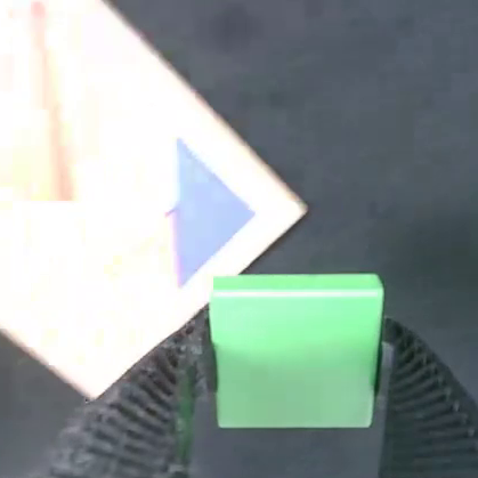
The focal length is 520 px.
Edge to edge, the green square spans 39mm.
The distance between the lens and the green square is 124mm.
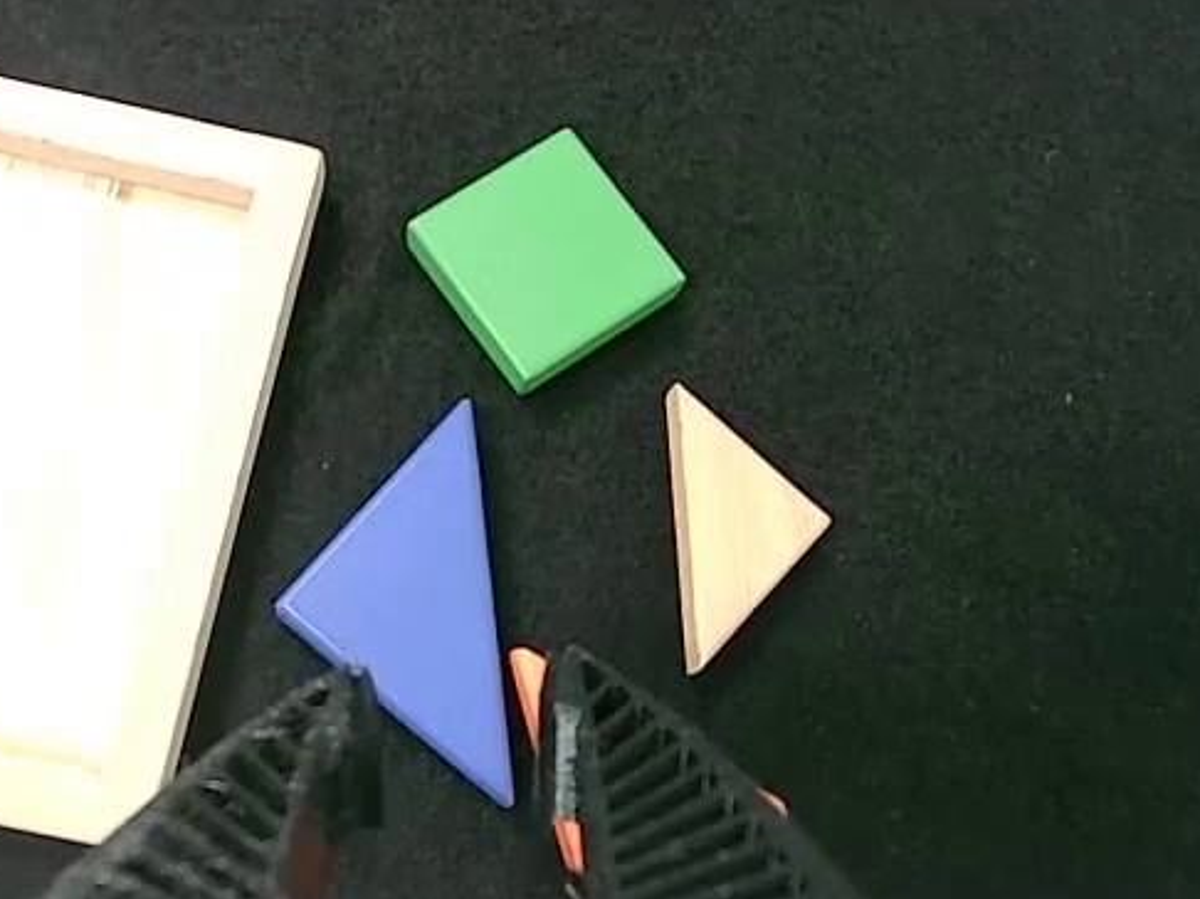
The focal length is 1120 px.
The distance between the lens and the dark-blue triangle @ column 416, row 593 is 177mm.
